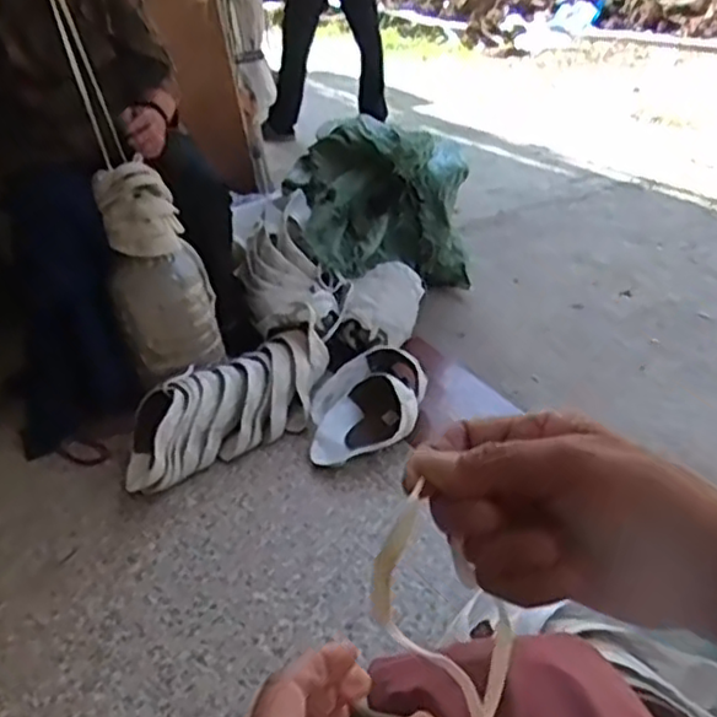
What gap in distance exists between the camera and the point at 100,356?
1537 millimetres

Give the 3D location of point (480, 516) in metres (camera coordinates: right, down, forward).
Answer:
(0.049, 0.063, 0.306)

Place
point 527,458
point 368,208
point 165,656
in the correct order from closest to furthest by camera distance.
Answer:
1. point 527,458
2. point 165,656
3. point 368,208

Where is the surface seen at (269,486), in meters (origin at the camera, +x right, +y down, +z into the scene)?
(-0.155, 0.224, 1.342)

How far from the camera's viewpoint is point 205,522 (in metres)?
1.275

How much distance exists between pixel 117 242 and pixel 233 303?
1.131 ft

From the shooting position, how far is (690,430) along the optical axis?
1423mm

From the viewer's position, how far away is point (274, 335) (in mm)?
1534

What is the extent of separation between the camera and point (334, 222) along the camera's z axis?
1856mm

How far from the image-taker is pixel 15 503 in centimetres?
138.4

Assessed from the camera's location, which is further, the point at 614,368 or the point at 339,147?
the point at 339,147

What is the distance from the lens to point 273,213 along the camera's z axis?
184.6cm

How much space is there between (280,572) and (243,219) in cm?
99.8

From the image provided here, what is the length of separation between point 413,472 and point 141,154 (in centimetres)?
132.8

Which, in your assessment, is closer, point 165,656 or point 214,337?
point 165,656

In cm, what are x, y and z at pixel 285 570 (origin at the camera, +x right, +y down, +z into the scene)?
(-11.0, 31.9, 115.9)

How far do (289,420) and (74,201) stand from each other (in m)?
0.565

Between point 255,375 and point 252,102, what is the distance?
4.312ft

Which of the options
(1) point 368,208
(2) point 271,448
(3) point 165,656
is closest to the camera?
(3) point 165,656

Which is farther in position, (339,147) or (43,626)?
(339,147)

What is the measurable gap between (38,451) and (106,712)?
0.674m

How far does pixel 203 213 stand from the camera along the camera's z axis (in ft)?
5.199

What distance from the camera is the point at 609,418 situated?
4.843 ft
